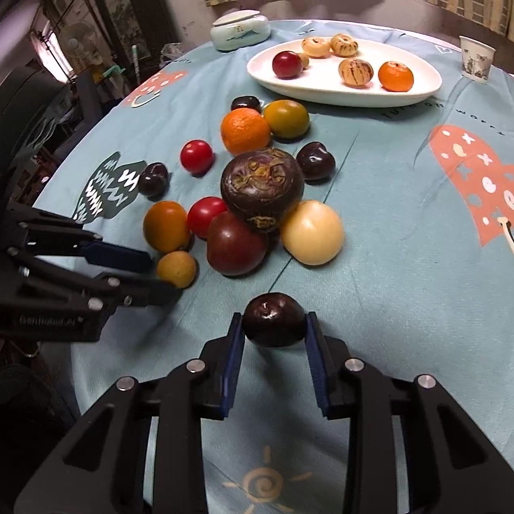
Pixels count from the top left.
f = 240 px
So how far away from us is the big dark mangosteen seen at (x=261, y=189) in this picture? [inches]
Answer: ~4.6 in
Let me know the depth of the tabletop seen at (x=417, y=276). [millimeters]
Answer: ~137 mm
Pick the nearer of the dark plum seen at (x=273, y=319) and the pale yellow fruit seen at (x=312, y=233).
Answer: the dark plum
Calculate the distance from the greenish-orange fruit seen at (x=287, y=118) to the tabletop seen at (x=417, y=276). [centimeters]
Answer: ~16.1 cm
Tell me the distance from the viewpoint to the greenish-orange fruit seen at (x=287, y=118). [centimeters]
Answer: ~18.4 cm
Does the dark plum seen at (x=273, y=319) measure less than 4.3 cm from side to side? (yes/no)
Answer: yes
